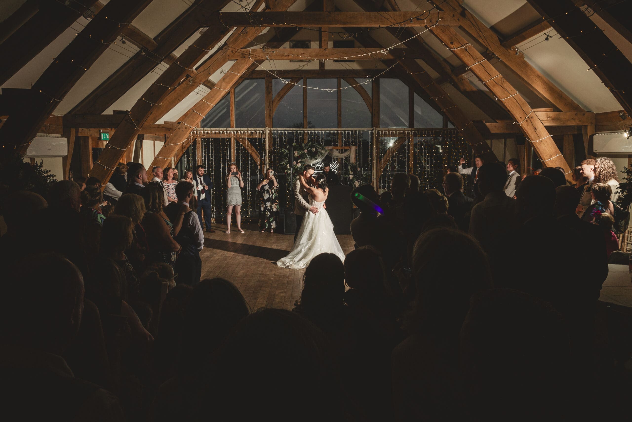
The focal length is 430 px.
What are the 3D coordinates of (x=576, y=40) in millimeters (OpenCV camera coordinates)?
(2758, -1800, 4516)

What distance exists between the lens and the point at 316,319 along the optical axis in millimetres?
1629

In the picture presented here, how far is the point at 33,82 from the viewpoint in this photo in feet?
19.9

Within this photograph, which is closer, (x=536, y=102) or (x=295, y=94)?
(x=536, y=102)

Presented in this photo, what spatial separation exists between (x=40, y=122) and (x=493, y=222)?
4.98 metres

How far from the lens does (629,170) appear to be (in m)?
4.27

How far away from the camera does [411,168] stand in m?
10.7

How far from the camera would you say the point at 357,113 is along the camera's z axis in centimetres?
1116

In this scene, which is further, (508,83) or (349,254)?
(508,83)

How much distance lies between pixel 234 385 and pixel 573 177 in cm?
550

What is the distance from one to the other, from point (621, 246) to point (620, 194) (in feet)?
4.31

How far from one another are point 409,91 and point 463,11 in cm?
472

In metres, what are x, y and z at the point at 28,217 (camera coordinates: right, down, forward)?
(-1.17, 0.03, 1.73)

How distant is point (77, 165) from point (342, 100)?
634cm

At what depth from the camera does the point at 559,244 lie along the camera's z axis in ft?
5.44

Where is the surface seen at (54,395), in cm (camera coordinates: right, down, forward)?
(-41, 29, 66)

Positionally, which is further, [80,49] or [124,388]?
[80,49]

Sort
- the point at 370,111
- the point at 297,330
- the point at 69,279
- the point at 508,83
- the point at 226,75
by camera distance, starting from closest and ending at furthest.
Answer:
the point at 297,330, the point at 69,279, the point at 508,83, the point at 226,75, the point at 370,111

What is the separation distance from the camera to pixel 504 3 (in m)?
6.10

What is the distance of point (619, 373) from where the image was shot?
101 inches

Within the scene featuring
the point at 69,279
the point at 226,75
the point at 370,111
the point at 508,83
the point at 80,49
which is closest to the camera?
the point at 69,279

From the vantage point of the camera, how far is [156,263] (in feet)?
9.13

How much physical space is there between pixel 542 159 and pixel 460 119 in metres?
2.12
